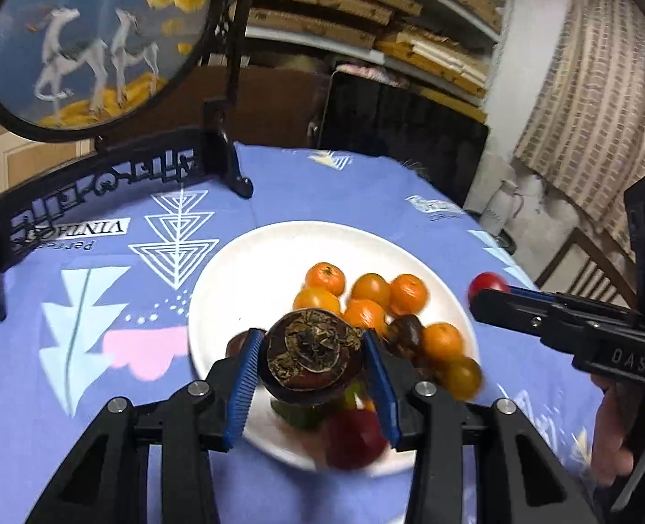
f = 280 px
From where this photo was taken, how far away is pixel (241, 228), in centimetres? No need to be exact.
33
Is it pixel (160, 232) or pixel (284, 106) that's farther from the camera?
pixel (284, 106)
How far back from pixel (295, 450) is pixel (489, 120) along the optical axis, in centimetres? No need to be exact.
116
